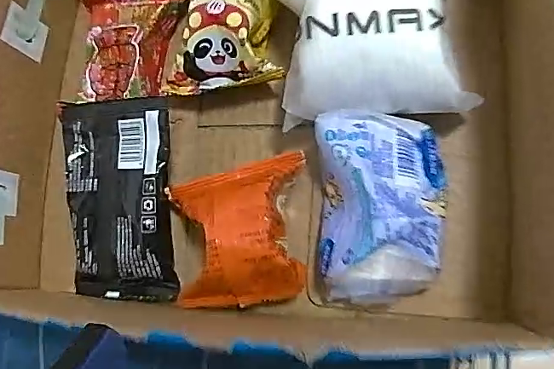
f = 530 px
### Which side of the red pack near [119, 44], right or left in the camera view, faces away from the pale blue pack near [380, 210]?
left

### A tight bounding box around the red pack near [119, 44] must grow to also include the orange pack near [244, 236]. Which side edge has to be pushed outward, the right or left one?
right

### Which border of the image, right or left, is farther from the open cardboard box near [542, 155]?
left

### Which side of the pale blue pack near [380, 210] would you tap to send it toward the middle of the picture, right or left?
right

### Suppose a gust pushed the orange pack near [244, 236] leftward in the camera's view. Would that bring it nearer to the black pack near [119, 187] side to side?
yes

